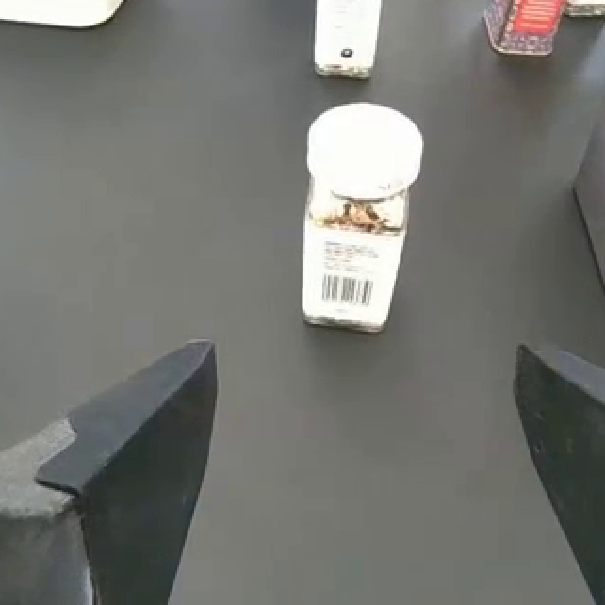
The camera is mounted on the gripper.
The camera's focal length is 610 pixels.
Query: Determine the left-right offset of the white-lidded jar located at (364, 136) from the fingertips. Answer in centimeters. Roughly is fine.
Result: right: 1 cm
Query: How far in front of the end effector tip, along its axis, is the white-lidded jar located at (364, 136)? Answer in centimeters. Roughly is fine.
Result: 15 cm
